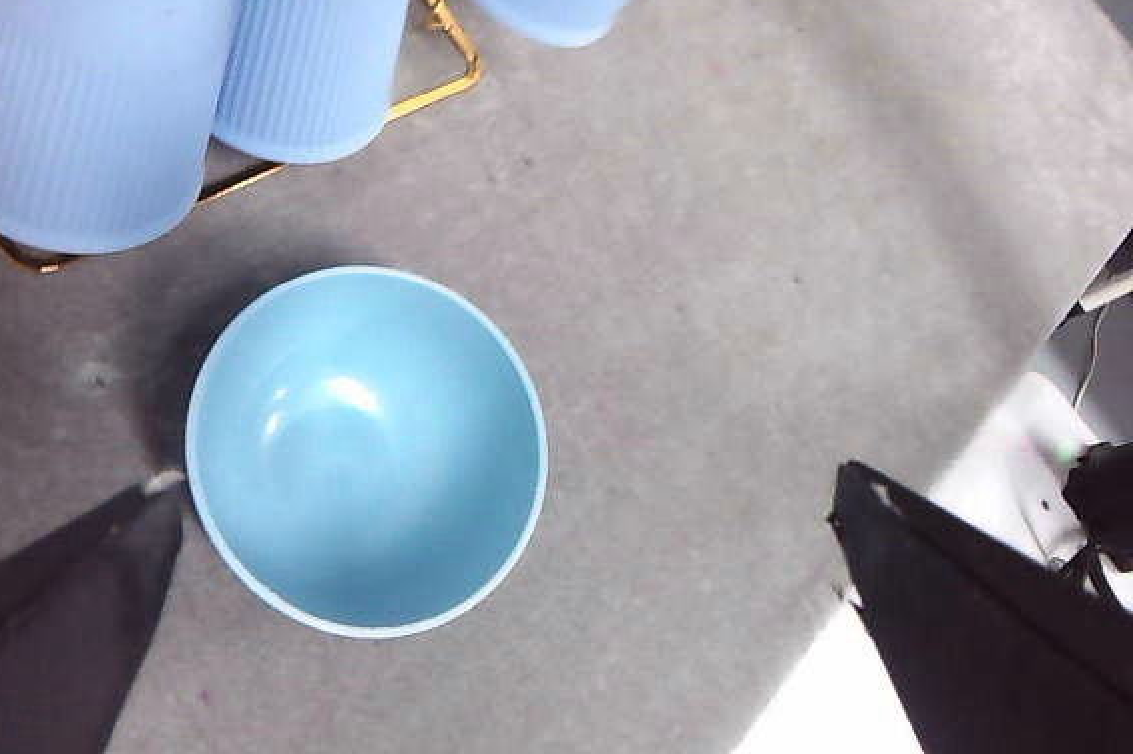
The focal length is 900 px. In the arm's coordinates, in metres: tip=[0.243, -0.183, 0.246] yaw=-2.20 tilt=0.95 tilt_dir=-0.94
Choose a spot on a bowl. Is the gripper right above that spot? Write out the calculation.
Bowl: pixel (365, 446)
Where the gripper would land: (254, 681)
Offset right in the image ≈ 0.028 m
Offset up in the image ≈ 0.079 m
Image right, in the arm's axes = (cos(yaw), sin(yaw)) = (cos(-2.20), sin(-2.20)) = (-0.589, -0.808)
Image up, in the arm's axes = (-sin(yaw), cos(yaw)) = (0.808, -0.589)
Move = offset right * image right + offset up * image up = 0.028 * (-0.589, -0.808) + 0.079 * (0.808, -0.589) = (0.047, -0.069) m
Target = tip + move = (0.243, -0.183) + (0.047, -0.069) = (0.290, -0.252) m
Distance to move = sqrt(0.047^2 + (-0.069)^2) = 0.083 m
Lined up (within 0.02 m)? 0.083 >= 0.02, so no
